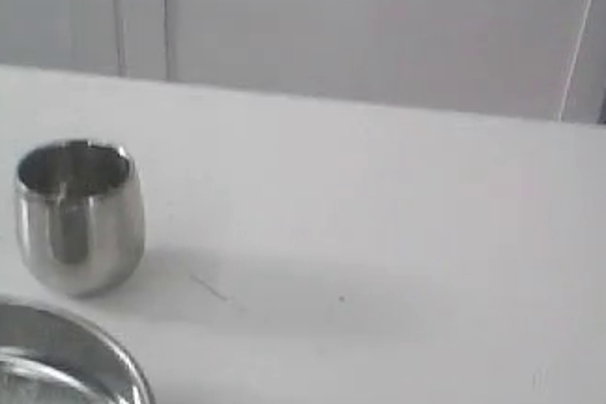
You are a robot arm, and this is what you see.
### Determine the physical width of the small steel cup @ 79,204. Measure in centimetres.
Close to 7.4 centimetres.

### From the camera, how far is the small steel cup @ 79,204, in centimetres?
The small steel cup @ 79,204 sits about 54.7 centimetres away.

